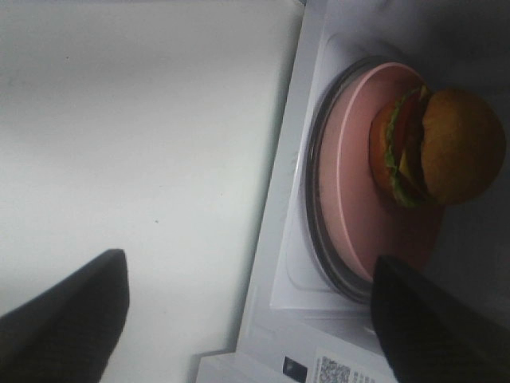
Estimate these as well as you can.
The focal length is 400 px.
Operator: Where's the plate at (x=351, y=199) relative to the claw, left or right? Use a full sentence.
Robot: To reach the plate at (x=351, y=199), the hand has to go right.
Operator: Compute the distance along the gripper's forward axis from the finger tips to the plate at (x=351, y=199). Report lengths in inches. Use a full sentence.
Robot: For the fingertips to be even with the plate at (x=351, y=199), the arm must advance 9.3 inches.
